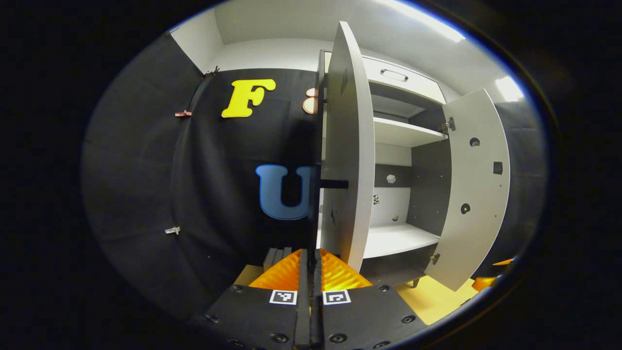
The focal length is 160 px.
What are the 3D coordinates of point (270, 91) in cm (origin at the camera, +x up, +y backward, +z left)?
(56.1, -75.2, 22.9)

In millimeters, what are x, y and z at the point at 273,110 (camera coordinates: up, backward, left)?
(407, -750, 197)

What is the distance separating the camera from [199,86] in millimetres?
643

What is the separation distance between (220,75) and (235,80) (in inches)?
6.06

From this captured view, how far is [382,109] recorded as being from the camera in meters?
0.603

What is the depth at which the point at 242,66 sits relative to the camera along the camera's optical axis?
0.722 meters

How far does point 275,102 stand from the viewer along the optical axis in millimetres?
753

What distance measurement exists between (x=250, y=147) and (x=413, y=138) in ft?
2.428

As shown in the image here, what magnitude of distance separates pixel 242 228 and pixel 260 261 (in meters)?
0.249

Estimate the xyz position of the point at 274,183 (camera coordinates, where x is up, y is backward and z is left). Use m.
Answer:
(-0.034, -0.739, 0.171)

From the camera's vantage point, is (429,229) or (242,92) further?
(242,92)

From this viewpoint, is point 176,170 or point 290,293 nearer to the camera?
point 290,293

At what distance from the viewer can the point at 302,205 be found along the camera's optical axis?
2.453 ft

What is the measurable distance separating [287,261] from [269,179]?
65.5cm

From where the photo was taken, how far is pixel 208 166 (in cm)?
67.7

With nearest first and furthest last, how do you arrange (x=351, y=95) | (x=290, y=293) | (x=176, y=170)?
(x=290, y=293)
(x=351, y=95)
(x=176, y=170)

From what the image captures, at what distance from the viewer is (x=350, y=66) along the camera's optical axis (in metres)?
0.129

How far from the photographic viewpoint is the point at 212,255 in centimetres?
66.4

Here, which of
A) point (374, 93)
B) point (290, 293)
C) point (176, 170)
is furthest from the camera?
point (176, 170)

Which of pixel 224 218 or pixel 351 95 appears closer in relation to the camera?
pixel 351 95

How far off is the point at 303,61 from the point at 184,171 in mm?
1073

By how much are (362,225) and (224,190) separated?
74.8 cm

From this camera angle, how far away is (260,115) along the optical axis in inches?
29.06
